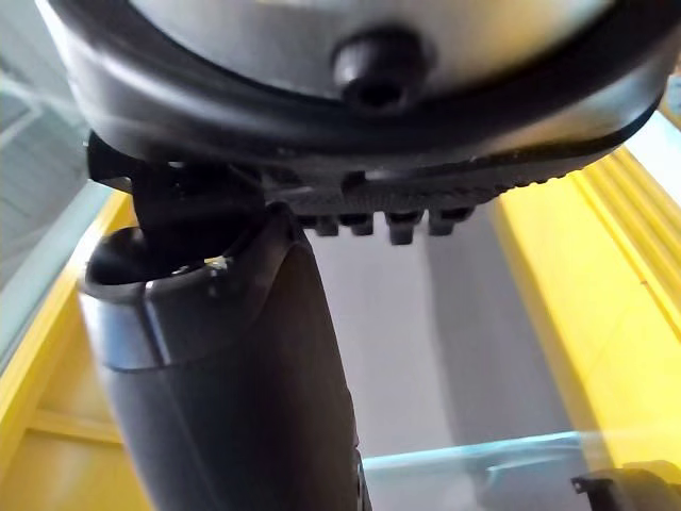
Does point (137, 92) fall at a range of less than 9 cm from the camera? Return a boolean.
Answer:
True
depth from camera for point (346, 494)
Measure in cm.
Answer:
9.8 cm.
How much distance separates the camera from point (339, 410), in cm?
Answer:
9.8 cm.
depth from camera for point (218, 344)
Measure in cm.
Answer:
6.5 cm.
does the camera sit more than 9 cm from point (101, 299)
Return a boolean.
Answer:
False
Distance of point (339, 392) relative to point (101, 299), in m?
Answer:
0.068 m.
